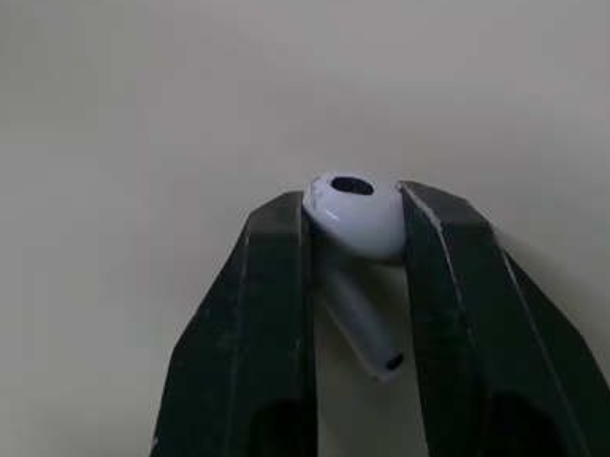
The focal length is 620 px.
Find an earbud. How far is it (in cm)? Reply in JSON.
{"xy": [355, 211], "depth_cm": 9.0}
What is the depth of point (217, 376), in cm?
6.3
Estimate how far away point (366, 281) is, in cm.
9.2
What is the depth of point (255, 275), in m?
0.071
